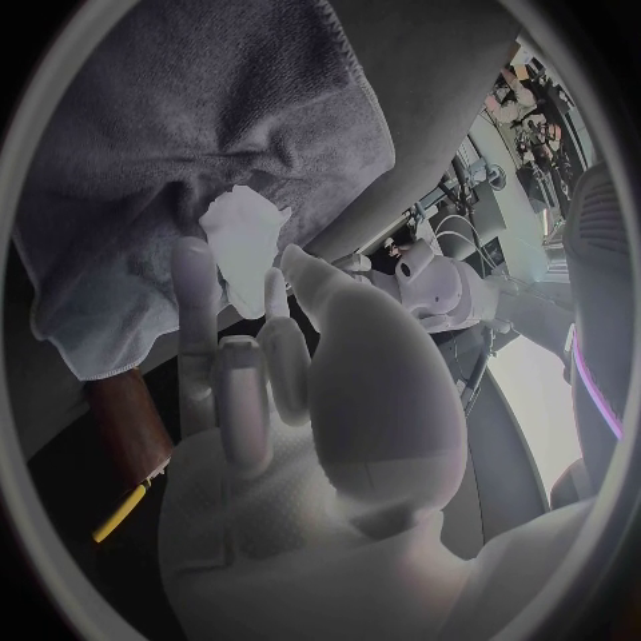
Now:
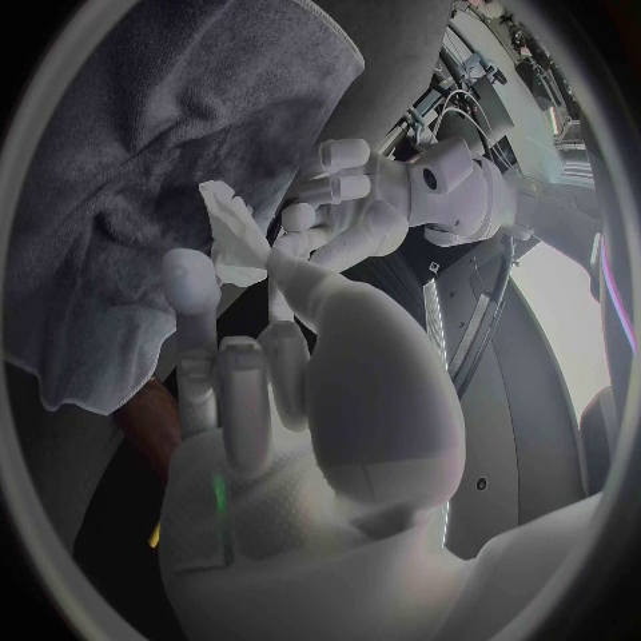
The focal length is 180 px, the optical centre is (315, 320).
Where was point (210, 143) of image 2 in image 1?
[273, 182]
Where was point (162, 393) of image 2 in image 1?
[141, 386]
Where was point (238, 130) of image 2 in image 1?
[295, 182]
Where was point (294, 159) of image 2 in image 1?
[321, 221]
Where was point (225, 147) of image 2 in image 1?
[281, 190]
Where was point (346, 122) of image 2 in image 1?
[366, 203]
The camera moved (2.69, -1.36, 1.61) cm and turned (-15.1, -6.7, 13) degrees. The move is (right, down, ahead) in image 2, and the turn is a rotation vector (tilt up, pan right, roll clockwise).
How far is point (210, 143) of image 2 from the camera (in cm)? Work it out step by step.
Match in image 1: (273, 182)
Lens distortion: too large to triangulate
Estimated depth ≈ 8.1 cm
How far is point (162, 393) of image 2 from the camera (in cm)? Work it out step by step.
Match in image 1: (141, 386)
Lens distortion: too large to triangulate
Estimated depth ≈ 18.8 cm
